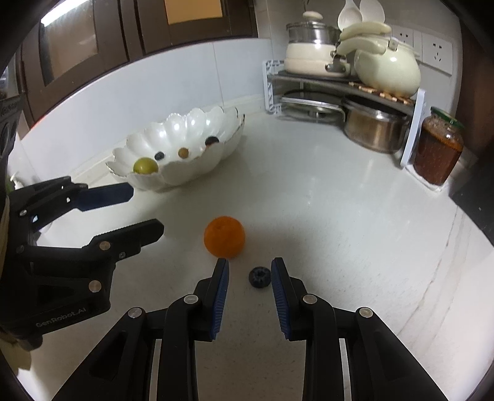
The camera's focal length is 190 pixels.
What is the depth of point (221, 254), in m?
0.191
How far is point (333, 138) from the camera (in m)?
0.379
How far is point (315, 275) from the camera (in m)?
0.180
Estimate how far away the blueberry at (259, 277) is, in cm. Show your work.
True size ≈ 2.1 cm
Opposite edges: (259, 266), (259, 288)
Size in pixels = 288 − 266 = 22 px
Depth = focal length × true size ÷ size in pixels = 190 × 2.1 ÷ 22 = 18.1 cm
